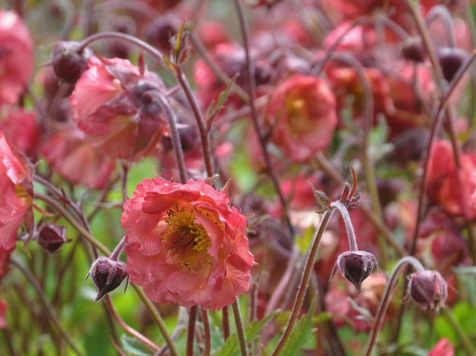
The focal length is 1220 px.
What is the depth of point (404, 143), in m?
0.447
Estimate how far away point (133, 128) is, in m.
0.315
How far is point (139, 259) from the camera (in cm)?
28.4
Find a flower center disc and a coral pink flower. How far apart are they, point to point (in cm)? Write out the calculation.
Flower center disc: at (184, 237), depth ≈ 30.1 cm
Coral pink flower: at (187, 243), depth ≈ 30.1 cm
Offset across the image ≈ 0.2 cm
Depth offset = 30.1 − 30.1 = 0.0 cm
Total distance = √(offset across the image² + depth offset²) = √(0.2² + 0.0²) = 0.2 cm
